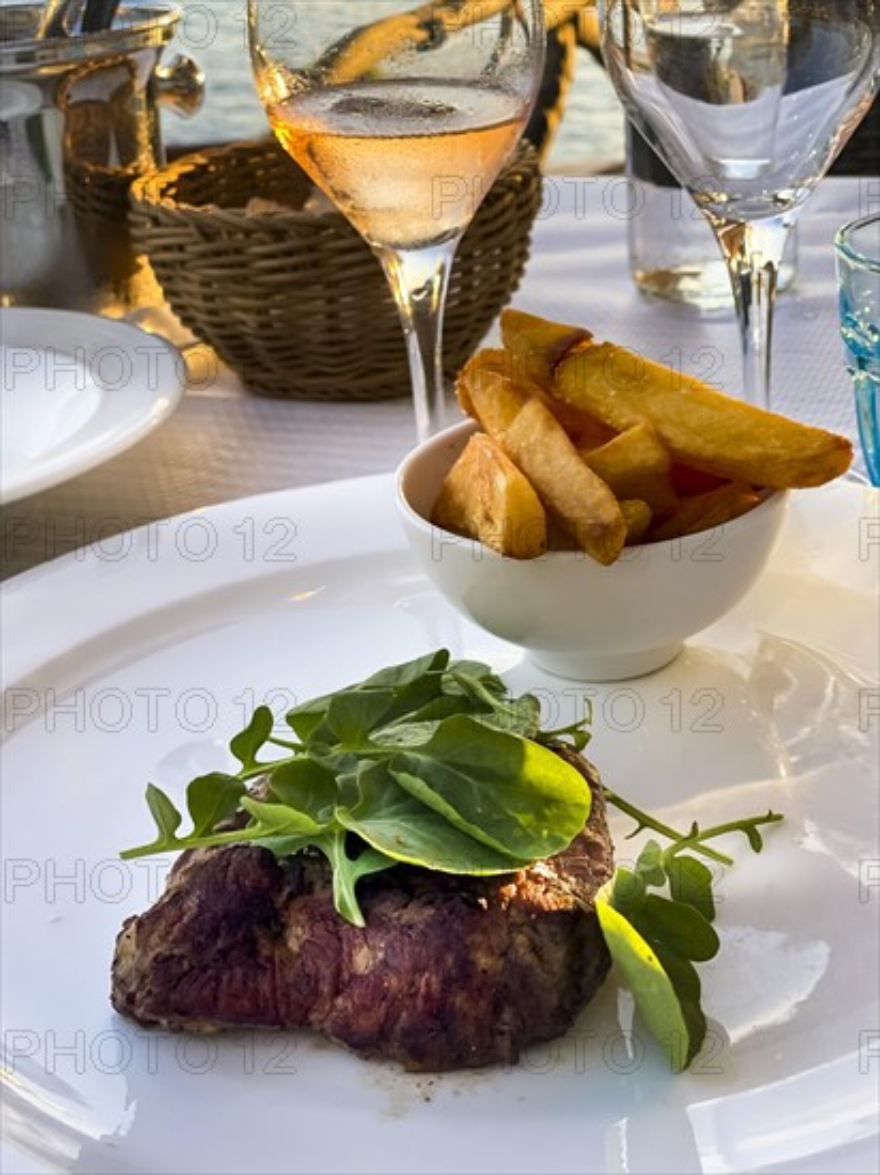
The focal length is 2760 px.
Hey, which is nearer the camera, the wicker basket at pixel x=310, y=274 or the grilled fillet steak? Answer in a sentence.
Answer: The grilled fillet steak sits closer.
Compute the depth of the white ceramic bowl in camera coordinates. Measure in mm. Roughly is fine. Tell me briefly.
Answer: Looks like 847 mm.
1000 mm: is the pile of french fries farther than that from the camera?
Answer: no
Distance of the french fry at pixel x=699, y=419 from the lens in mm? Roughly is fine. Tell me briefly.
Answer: 836 mm from the camera.
